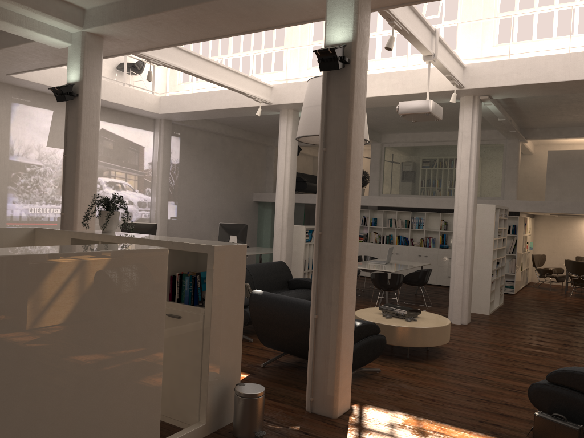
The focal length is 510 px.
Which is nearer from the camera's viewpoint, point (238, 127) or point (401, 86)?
point (401, 86)

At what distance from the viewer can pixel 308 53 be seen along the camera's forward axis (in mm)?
13662

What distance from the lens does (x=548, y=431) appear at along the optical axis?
5121 millimetres

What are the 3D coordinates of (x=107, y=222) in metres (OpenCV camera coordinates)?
(-2.20, 0.04, 6.03)

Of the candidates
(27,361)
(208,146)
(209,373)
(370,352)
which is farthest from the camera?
(208,146)

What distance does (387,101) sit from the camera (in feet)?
39.1

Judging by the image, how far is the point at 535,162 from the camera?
64.7ft

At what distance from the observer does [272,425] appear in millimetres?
5404

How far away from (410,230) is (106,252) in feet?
49.1

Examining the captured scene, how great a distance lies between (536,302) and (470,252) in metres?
5.16

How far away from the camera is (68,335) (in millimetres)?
3689

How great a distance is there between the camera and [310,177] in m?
23.7

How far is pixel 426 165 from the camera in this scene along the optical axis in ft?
59.5

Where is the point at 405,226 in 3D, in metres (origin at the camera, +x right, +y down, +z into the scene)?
(4.03, 0.27, 17.92)

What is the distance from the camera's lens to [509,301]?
14655 mm

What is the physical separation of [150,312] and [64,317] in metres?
0.83

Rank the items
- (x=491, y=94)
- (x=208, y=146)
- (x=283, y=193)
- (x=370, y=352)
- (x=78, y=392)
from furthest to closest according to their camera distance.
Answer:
(x=208, y=146)
(x=283, y=193)
(x=491, y=94)
(x=370, y=352)
(x=78, y=392)

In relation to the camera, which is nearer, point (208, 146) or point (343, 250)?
point (343, 250)

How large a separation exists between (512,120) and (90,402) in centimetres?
1431

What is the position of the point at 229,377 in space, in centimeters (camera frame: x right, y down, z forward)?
(-66, 168, 534)

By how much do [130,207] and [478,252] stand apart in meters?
10.1

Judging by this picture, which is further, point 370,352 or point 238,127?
point 238,127

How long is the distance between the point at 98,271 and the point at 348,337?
3014mm
